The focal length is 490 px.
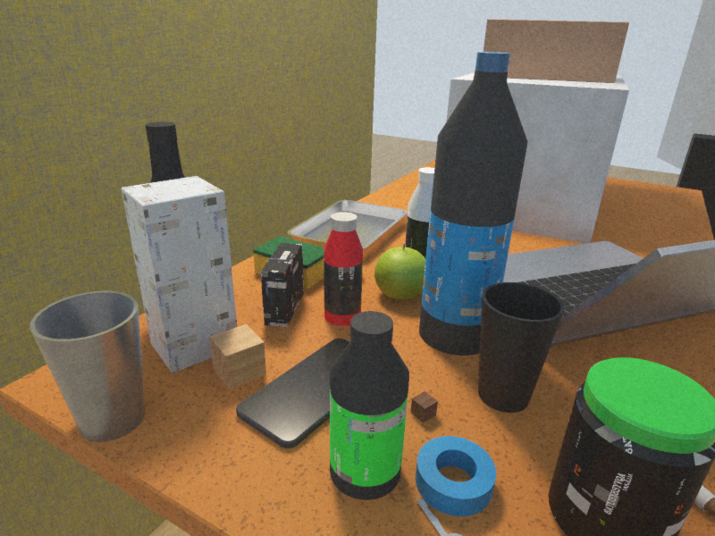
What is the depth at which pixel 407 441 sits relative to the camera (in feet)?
1.41

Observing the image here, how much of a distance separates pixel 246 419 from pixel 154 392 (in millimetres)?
107

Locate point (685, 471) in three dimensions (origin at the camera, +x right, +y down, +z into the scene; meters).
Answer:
(0.193, 0.120, 0.286)

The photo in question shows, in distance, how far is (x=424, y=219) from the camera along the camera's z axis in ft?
2.17

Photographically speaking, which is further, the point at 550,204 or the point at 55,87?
the point at 550,204

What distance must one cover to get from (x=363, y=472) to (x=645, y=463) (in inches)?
7.33

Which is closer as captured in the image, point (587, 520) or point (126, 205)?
point (587, 520)

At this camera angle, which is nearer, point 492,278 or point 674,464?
point 674,464

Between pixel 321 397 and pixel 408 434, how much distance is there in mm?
90

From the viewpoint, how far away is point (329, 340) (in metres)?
0.57

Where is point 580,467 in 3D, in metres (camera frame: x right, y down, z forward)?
(0.149, 0.133, 0.325)

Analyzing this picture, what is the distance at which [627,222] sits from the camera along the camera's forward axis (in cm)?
95.8

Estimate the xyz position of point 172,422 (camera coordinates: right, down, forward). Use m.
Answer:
(-0.169, 0.141, 0.445)

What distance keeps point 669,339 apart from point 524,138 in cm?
32.9

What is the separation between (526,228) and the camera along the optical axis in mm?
889

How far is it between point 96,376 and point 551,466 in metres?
0.38

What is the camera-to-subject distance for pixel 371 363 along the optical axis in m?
0.33

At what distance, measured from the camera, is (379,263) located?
641 mm

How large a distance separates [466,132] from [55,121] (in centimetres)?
60.9

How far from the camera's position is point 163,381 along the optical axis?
0.50 metres

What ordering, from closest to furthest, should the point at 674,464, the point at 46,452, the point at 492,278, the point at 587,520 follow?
the point at 674,464, the point at 587,520, the point at 492,278, the point at 46,452

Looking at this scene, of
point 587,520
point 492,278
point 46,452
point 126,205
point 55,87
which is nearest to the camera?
point 587,520

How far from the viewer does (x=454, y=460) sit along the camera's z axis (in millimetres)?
404
